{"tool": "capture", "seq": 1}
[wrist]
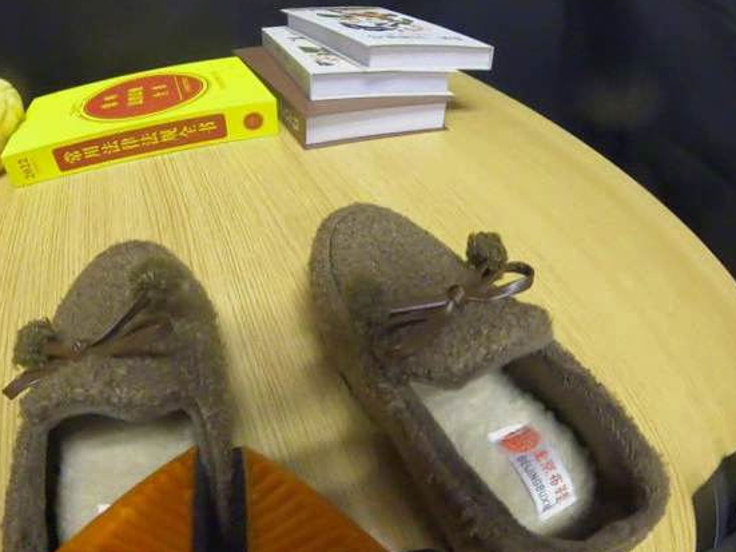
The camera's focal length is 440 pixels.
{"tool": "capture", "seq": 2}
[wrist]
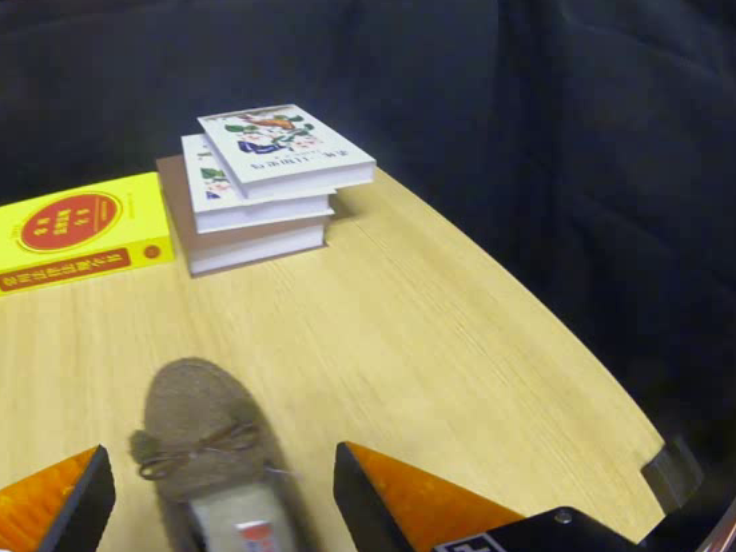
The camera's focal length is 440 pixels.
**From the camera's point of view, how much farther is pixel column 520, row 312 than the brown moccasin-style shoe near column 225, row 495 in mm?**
241mm

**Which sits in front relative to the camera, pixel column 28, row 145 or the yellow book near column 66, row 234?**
the yellow book near column 66, row 234

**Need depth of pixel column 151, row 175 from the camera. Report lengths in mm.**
524mm

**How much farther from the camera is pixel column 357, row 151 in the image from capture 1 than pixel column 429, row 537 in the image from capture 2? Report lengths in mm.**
284mm

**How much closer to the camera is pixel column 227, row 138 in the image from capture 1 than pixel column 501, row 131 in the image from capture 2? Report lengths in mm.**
463mm

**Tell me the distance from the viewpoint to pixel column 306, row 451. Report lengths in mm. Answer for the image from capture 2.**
292mm

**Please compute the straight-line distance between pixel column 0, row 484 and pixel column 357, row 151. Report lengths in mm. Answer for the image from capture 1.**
379mm

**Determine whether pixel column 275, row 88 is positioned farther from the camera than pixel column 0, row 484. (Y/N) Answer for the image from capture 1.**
Y

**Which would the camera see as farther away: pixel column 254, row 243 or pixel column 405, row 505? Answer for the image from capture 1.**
pixel column 254, row 243

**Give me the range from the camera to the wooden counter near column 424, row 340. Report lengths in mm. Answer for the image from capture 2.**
394mm

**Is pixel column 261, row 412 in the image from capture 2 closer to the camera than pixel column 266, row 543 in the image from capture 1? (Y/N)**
N

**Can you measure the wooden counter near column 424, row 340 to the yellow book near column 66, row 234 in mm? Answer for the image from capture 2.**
403mm

